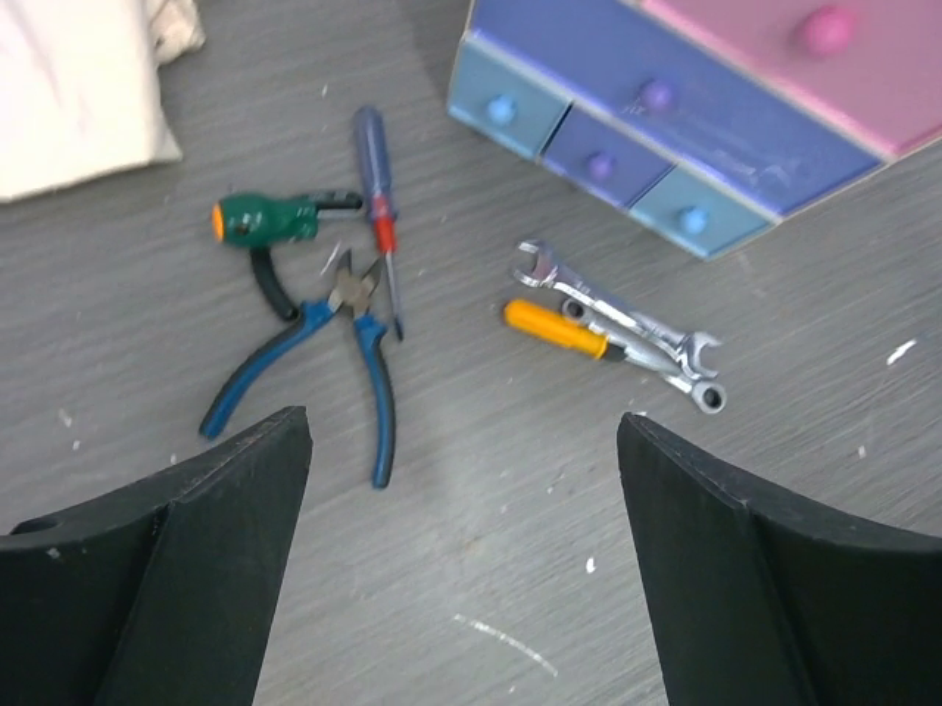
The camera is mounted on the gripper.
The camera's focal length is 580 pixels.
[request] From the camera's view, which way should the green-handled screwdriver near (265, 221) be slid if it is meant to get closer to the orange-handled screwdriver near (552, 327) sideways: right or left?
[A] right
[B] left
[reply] A
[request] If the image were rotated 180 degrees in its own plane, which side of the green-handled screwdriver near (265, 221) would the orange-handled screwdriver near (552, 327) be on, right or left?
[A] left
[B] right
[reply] A
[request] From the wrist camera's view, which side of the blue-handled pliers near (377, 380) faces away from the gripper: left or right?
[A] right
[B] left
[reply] B
